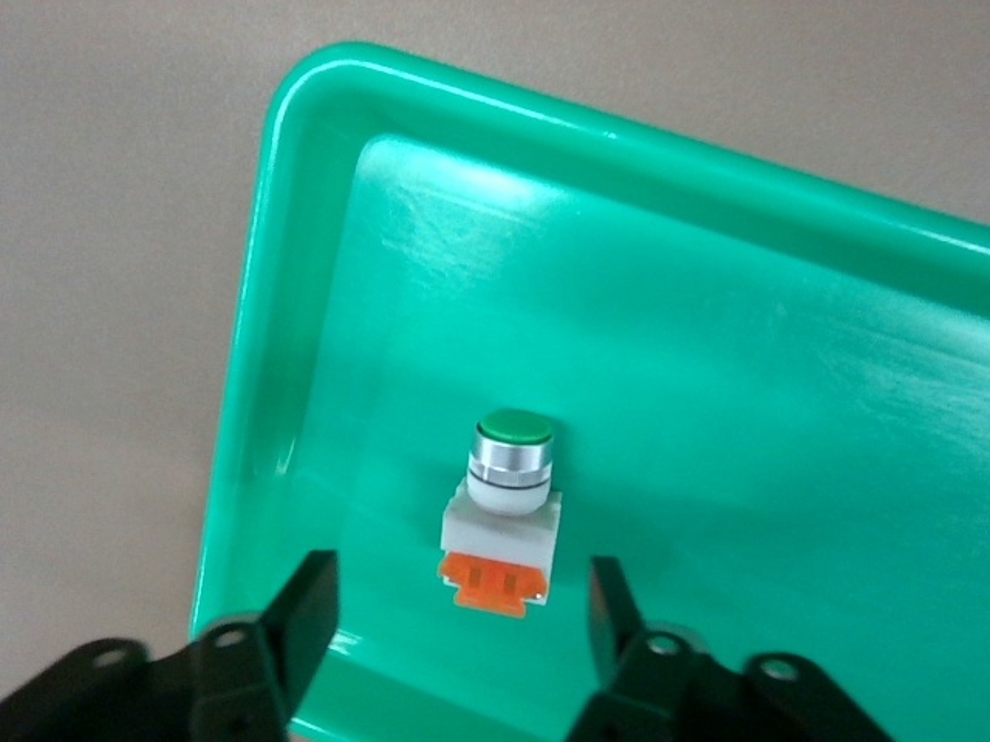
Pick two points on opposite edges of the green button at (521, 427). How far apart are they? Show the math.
Actual span ≈ 2.5 cm
Edges: (478, 427), (551, 427)
Apparent span = 551 - 478 = 73 px
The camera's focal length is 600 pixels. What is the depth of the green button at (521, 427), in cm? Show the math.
Depth = focal length × actual span / apparent span = 600 × 2.5 / 73 = 20.5 cm
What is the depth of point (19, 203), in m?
0.222
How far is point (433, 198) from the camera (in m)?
0.194
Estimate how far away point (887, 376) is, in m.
0.186
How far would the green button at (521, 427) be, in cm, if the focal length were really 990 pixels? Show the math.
Depth = focal length × actual span / apparent span = 990 × 2.5 / 73 = 33.9 cm
